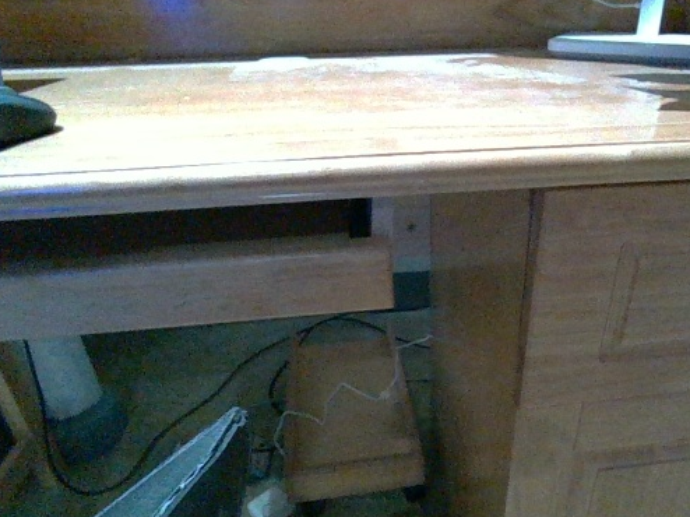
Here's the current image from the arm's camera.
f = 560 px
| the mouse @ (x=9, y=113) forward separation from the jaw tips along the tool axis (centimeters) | 29.5 |
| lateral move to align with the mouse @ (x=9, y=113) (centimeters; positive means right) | -28.0 |
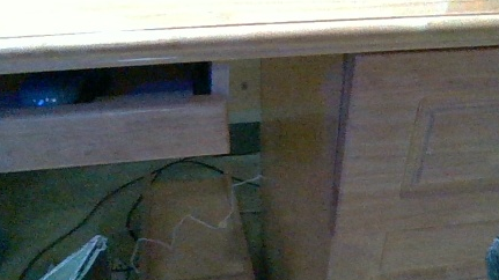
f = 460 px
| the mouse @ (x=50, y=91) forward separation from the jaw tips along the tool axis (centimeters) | 24.0 |
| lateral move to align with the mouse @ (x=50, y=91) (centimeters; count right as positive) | -16.2 |
